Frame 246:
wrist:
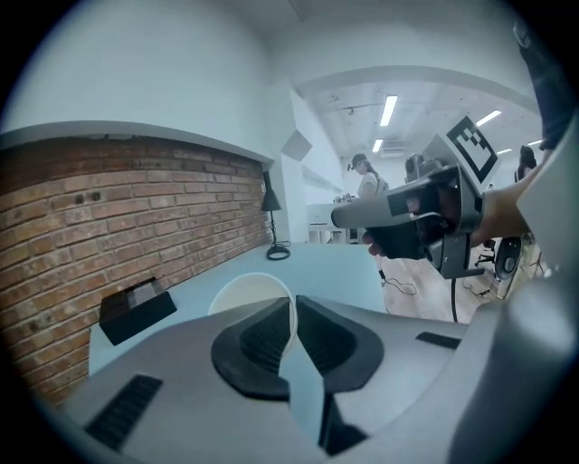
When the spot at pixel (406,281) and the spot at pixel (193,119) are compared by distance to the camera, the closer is the spot at pixel (193,119).
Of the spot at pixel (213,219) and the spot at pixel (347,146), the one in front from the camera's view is the spot at pixel (213,219).
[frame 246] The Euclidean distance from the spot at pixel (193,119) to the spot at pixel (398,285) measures 2.28 meters.
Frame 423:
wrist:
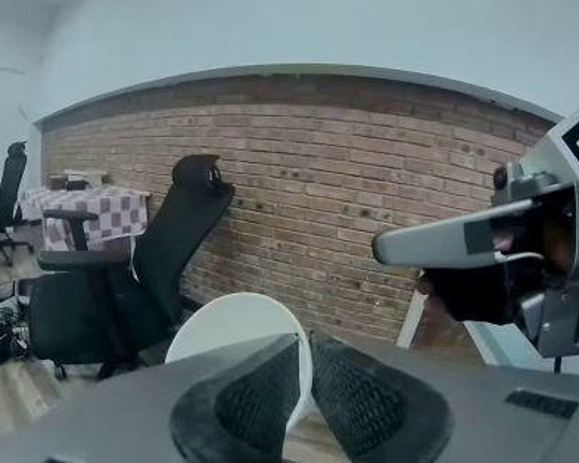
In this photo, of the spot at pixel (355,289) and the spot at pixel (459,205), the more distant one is the spot at pixel (355,289).
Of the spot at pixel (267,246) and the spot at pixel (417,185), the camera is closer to the spot at pixel (417,185).
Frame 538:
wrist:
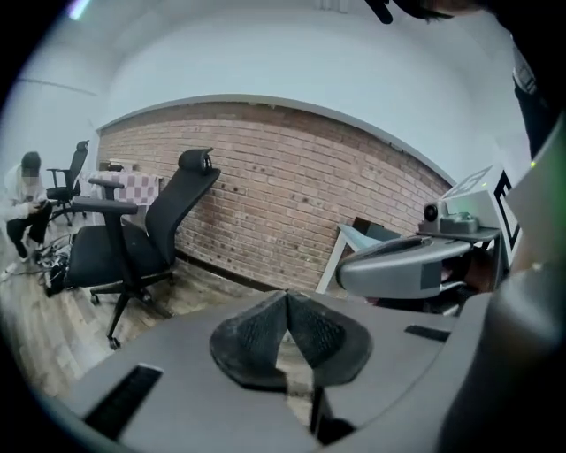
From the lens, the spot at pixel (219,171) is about 0.67 meters away.
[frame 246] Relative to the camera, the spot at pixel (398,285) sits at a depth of 1.33 meters.
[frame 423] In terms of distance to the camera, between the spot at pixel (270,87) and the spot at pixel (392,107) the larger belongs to the spot at pixel (270,87).
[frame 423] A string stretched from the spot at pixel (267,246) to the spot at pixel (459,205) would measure 0.91 meters.
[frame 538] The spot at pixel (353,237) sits 0.65 meters from the camera.
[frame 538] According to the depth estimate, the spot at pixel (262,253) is 1.02 meters from the camera.
